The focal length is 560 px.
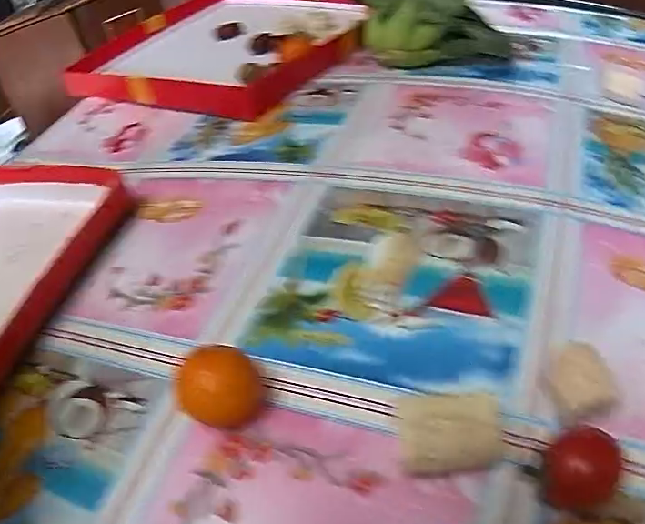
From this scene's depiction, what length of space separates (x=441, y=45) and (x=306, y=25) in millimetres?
156

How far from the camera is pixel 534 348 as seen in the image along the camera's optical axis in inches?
8.87

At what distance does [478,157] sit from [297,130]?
13.0cm

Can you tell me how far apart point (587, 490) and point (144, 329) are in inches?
8.47

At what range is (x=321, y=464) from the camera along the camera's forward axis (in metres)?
0.20

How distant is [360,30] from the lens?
0.48m

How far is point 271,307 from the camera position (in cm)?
26.8

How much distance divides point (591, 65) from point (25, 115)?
5.611ft

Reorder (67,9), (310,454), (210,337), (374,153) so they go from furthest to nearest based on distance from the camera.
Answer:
(67,9) > (374,153) > (210,337) > (310,454)

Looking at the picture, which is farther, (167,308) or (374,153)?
(374,153)

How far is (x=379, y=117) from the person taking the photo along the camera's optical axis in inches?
15.38

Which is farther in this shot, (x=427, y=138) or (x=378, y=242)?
(x=427, y=138)

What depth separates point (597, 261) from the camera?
258mm

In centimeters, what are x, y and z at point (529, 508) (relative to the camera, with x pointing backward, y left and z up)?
(-17.4, -7.5, -8.3)

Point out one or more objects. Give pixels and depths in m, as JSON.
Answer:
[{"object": "green leafy vegetable", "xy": [412, 9], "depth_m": 0.418}, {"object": "tomato", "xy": [582, 468], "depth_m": 0.158}]

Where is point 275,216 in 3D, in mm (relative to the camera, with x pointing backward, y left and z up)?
(-320, 27, 26)

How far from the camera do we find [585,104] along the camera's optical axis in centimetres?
38.1

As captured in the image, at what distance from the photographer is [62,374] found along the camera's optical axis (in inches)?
10.21
